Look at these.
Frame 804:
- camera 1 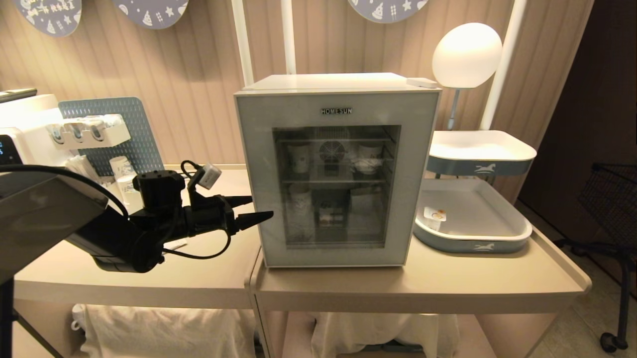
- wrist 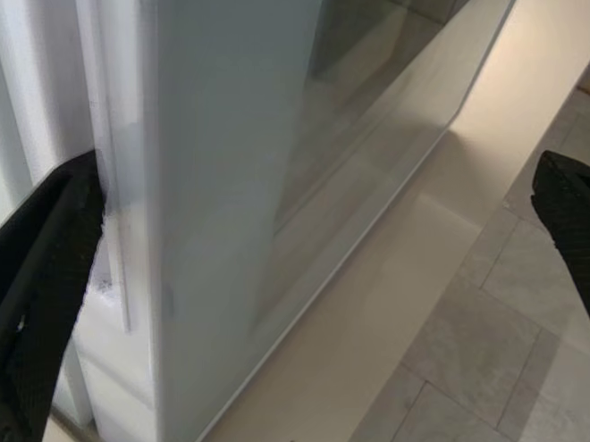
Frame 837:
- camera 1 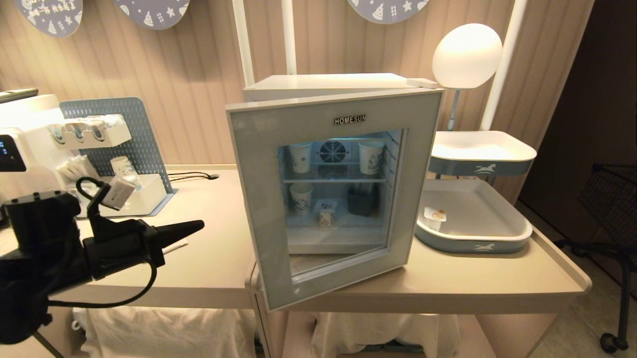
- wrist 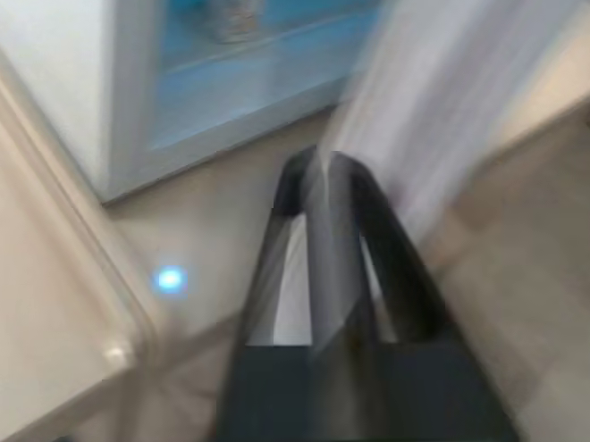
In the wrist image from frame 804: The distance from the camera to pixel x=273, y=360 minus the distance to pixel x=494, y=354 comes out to -1.16m.
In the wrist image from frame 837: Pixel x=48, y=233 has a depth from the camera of 0.40m.
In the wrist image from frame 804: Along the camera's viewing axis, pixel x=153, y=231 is 0.13m out.
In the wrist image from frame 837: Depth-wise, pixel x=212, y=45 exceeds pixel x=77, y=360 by 0.12m.
